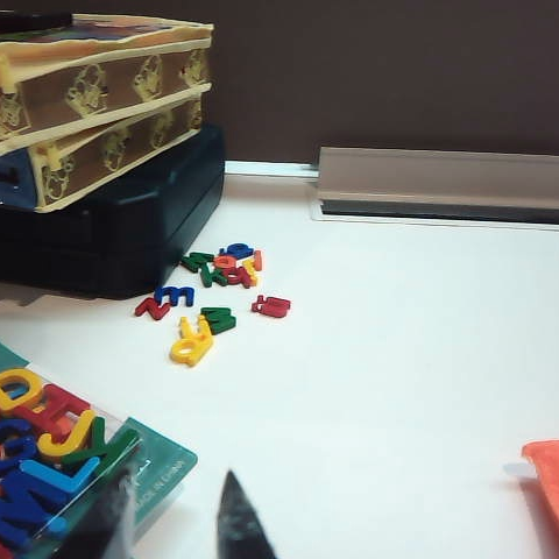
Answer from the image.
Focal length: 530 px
In camera coordinates, the black case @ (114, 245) has a depth of 41.1 cm.
The left-right offset of the black case with respect to the end effector is 8.3 cm left.
